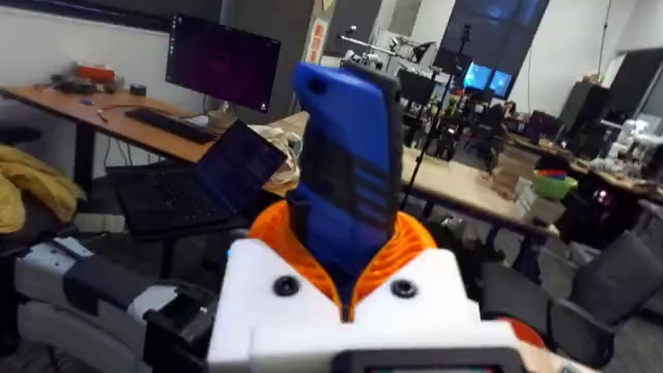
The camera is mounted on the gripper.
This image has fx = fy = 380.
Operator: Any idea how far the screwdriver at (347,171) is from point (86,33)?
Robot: Just about 7.8 feet.
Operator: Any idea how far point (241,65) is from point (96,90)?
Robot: Just about 2.7 feet.
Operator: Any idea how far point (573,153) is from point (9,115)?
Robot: Just about 21.6 feet.
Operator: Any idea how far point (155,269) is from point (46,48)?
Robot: Just about 4.1 feet.
